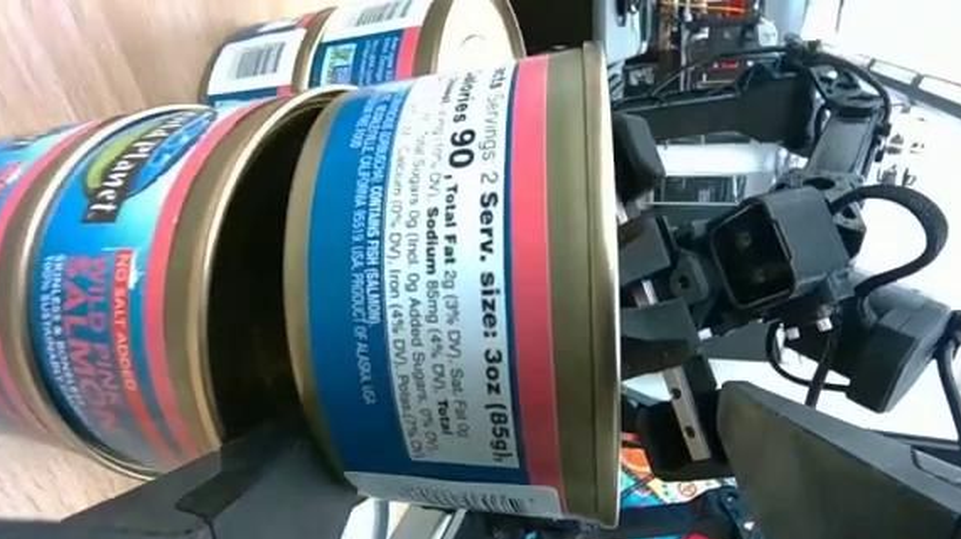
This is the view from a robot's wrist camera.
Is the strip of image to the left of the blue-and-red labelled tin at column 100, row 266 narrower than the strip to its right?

yes

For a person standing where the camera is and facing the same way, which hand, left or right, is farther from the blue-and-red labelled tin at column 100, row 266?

right

